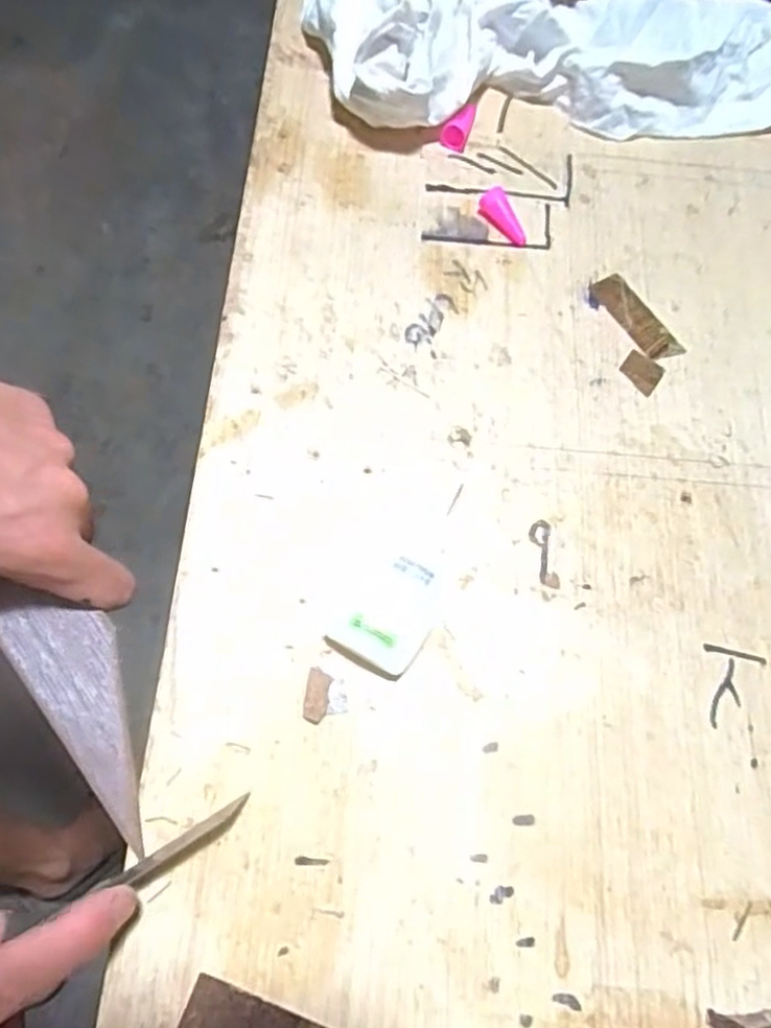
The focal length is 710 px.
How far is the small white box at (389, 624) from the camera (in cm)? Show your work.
Edges: (421, 559), (359, 662)
Real span ≈ 5.2 cm
Apparent span = sqrt((421 - 359)^2 + (662 - 559)^2) = 120 px
Distance = focal length * real span / apparent span = 710 * 5.2 / 120 = 30.8 cm
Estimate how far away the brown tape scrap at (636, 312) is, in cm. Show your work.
Edges: (597, 281), (666, 358)
Real span ≈ 5.6 cm
Apparent span = sqrt((666 - 597)^2 + (358 - 281)^2) = 103 px
Distance = focal length * real span / apparent span = 710 * 5.6 / 103 = 38.6 cm
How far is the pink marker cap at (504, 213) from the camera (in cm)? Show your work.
Edges: (491, 188), (522, 247)
Real span ≈ 3.7 cm
Apparent span = sqrt((522 - 491)^2 + (247 - 188)^2) = 67 px
Distance = focal length * real span / apparent span = 710 * 3.7 / 67 = 39.2 cm
